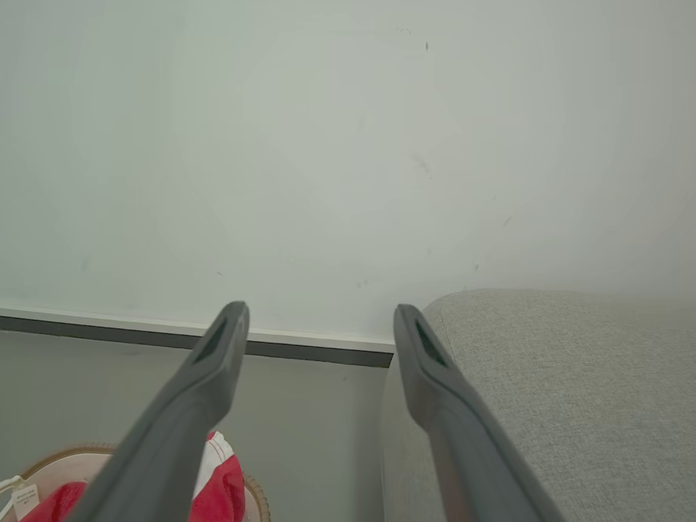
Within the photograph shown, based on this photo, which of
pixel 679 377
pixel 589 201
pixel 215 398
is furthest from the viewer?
pixel 589 201

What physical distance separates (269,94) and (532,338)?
1.640 feet

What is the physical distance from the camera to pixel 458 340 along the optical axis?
14.78 inches

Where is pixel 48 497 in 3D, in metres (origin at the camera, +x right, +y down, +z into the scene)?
(-0.355, 0.279, 0.381)

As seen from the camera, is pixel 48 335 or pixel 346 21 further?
pixel 48 335

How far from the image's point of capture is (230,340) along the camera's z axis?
0.091 metres

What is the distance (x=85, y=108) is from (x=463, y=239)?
678 millimetres

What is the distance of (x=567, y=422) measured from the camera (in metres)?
0.264

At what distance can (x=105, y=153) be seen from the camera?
0.626 meters

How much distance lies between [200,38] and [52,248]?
20.16 inches

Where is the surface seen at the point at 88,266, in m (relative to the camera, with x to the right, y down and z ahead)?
(-0.535, 0.010, 0.721)

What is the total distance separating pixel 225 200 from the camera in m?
0.656

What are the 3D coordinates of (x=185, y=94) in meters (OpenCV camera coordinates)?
(-0.257, -0.263, 0.584)

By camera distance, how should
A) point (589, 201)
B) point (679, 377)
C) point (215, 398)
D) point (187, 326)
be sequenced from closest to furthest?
point (215, 398) < point (679, 377) < point (589, 201) < point (187, 326)

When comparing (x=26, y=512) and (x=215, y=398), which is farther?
(x=26, y=512)

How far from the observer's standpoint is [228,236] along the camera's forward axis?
68.4 centimetres

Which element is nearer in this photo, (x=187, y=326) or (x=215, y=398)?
(x=215, y=398)

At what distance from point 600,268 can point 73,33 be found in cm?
95.8

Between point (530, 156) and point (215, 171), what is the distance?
51.5cm

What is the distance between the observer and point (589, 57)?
547mm

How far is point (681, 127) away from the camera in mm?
579

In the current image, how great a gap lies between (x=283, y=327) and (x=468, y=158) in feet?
1.557

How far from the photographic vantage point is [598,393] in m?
0.283
